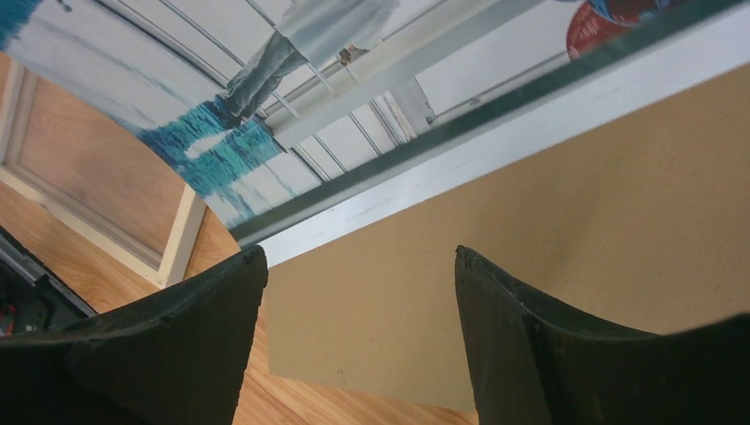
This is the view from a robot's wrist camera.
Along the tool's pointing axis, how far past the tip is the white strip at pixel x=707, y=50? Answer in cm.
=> The white strip at pixel x=707, y=50: 11.9 cm.
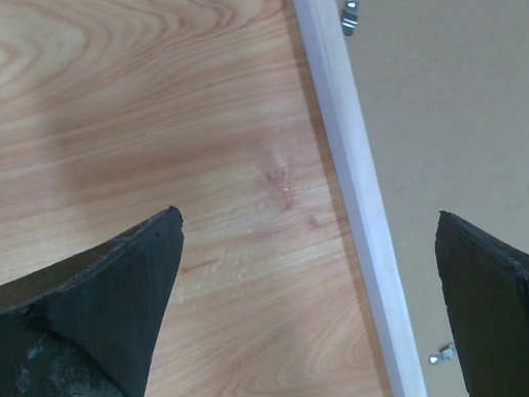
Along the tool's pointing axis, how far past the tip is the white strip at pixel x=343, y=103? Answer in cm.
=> The white strip at pixel x=343, y=103: 10.9 cm.
